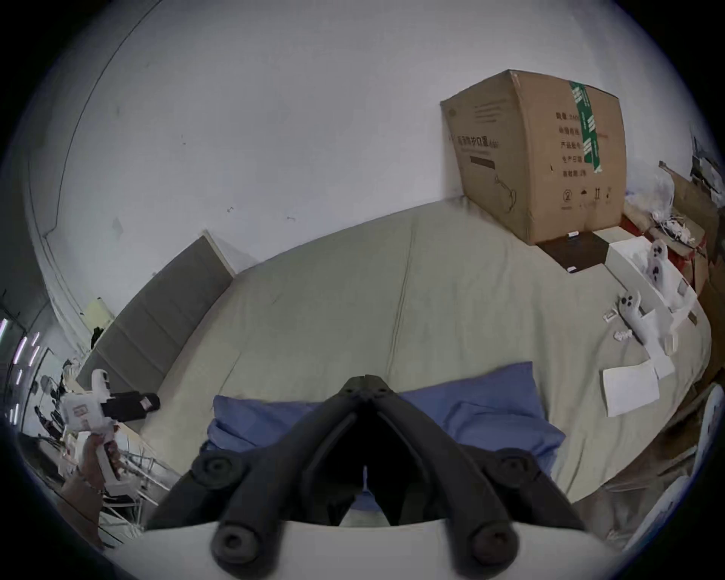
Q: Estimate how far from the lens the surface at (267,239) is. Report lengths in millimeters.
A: 1189 millimeters
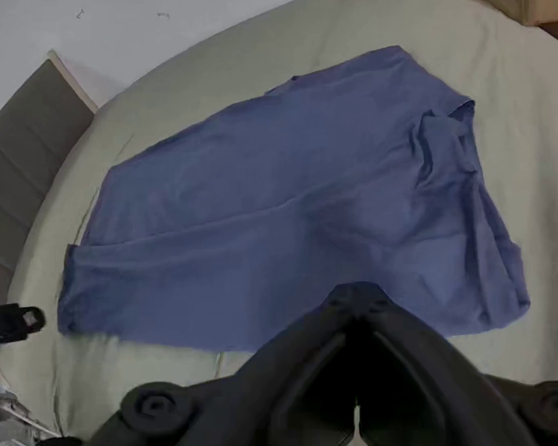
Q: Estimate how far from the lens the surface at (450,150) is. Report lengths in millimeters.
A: 241 millimeters
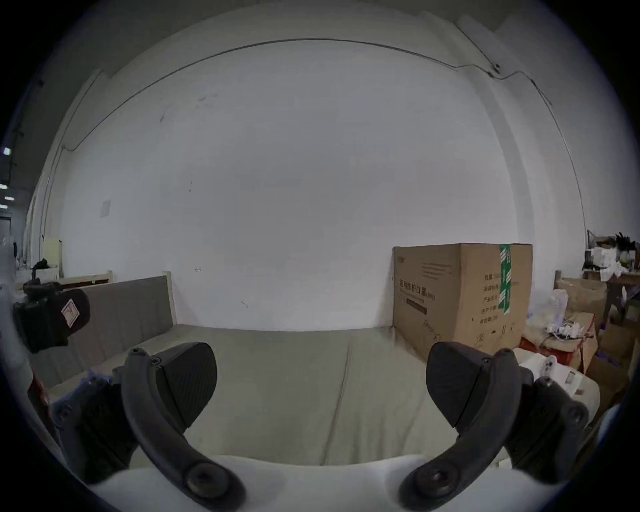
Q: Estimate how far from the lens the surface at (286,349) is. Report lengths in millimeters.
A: 856 millimeters
